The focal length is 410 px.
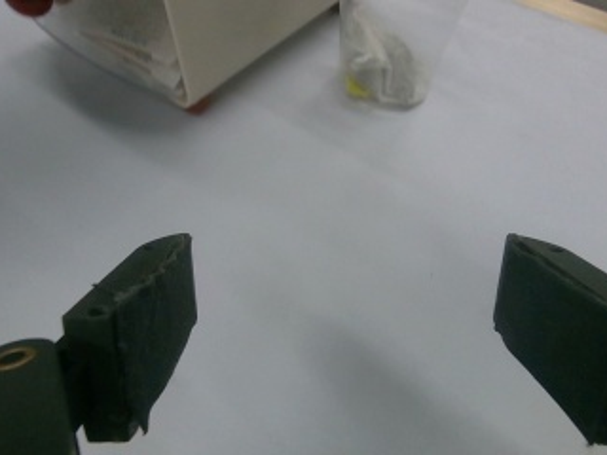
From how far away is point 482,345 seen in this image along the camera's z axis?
0.489 feet

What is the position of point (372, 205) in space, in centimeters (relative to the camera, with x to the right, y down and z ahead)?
(3.0, -1.0, 18.1)

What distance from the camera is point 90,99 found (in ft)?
0.691

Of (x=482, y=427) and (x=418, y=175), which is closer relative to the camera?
(x=482, y=427)

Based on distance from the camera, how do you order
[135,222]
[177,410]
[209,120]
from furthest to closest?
[209,120], [135,222], [177,410]

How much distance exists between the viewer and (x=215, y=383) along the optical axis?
139 millimetres

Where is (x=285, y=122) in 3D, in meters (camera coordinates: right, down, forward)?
(-0.009, -0.053, 0.206)

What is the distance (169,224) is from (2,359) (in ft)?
0.372

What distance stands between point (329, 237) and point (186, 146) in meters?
0.082

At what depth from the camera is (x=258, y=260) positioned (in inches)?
6.47

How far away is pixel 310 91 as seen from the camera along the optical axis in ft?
0.718

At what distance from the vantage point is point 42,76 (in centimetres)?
21.9

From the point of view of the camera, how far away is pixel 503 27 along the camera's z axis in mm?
261

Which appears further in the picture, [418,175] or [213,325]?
[418,175]

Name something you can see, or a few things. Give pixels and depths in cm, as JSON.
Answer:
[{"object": "bin", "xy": [219, 36], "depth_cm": 17.4}]

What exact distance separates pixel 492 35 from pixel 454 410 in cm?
22.8

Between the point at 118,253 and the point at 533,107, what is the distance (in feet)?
0.717

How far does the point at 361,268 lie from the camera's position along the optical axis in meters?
0.164
